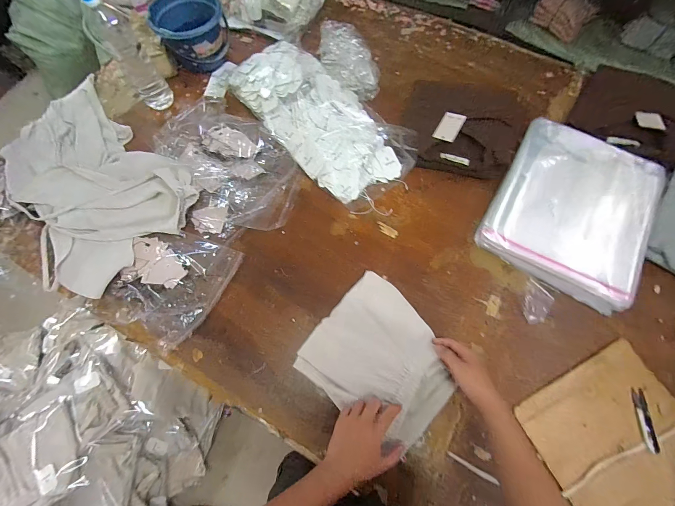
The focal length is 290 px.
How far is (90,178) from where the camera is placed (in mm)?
669

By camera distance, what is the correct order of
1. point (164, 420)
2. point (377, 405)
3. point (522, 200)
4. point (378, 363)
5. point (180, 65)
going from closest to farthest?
point (377, 405) < point (378, 363) < point (522, 200) < point (180, 65) < point (164, 420)

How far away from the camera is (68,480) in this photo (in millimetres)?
844

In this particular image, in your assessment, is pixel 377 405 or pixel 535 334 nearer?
pixel 377 405

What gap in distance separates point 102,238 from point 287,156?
47.0cm

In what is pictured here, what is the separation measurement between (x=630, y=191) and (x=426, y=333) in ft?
1.869

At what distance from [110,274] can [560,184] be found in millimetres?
1018

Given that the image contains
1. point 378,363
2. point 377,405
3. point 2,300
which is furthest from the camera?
point 2,300

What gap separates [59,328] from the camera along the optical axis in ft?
4.151

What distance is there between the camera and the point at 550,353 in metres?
0.586

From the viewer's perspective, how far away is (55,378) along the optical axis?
99.6cm

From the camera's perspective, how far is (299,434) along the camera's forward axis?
1.816 feet

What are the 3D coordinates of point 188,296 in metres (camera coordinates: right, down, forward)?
(-0.321, 0.095, 0.624)

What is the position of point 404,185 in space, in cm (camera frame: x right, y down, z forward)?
(16.8, -16.9, 72.0)

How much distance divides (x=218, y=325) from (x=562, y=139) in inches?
34.82

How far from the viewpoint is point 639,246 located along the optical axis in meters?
0.619

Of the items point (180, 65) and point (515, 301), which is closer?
point (515, 301)

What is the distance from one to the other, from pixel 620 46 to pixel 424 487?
87.51 inches

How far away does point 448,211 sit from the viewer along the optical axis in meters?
0.690

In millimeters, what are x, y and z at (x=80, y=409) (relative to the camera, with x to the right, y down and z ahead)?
(-826, 503, 931)

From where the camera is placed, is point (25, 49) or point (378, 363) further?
point (25, 49)

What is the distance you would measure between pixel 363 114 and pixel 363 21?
418 millimetres

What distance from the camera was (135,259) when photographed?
0.657 m
